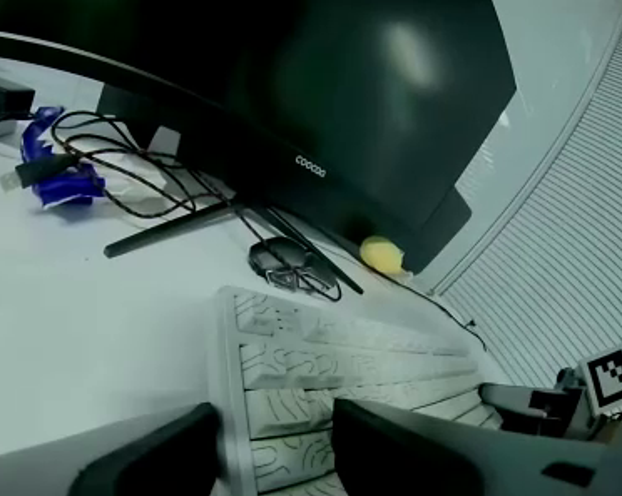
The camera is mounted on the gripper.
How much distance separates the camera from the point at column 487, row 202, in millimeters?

Looks like 726 millimeters.

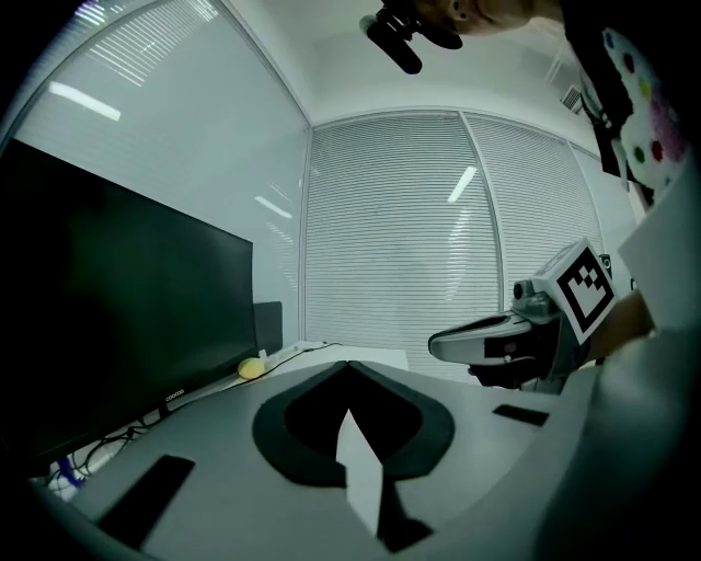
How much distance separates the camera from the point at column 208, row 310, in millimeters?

Looks like 316 millimeters.

